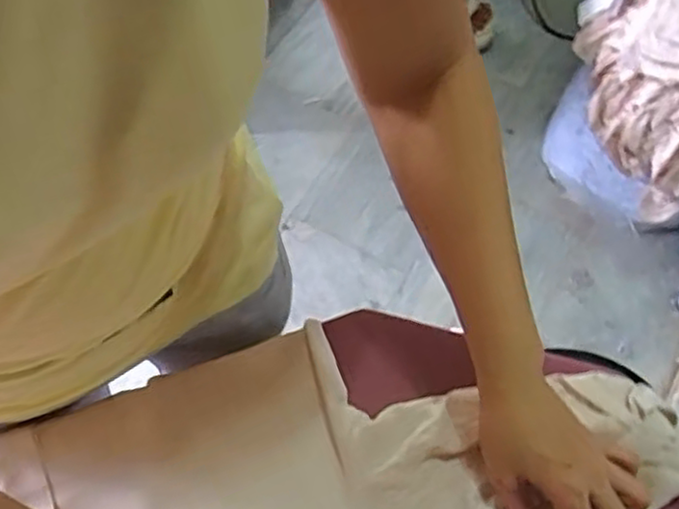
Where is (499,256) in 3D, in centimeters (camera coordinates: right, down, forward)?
(10.7, 0.3, 46.4)

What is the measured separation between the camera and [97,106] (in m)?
0.287

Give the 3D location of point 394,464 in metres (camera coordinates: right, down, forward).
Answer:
(0.041, 0.157, 0.501)

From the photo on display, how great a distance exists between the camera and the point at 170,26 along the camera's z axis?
11.24 inches

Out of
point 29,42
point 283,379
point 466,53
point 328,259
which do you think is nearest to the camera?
point 29,42

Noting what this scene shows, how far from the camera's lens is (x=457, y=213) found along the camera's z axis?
1.523ft

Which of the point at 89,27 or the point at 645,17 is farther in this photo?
the point at 645,17

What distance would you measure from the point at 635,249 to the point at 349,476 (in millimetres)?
1212

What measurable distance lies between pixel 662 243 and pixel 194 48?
1427 millimetres

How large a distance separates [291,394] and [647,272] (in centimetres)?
118.9

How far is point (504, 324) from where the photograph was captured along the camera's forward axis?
1.521 ft

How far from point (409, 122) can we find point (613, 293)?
1.200 m

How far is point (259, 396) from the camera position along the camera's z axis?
0.551 meters

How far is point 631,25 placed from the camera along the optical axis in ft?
4.123

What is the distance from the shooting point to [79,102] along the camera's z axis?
11.00 inches

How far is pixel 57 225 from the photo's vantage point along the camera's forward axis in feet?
1.027

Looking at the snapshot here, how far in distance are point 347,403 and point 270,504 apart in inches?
3.78

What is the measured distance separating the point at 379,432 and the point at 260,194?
0.210 meters

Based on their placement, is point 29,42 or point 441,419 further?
point 441,419

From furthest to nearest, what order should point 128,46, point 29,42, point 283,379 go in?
point 283,379, point 128,46, point 29,42

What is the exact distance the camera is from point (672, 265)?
4.898 feet

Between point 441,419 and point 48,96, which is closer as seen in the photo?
point 48,96

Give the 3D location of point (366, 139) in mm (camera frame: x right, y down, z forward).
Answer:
(67, -255, 1665)
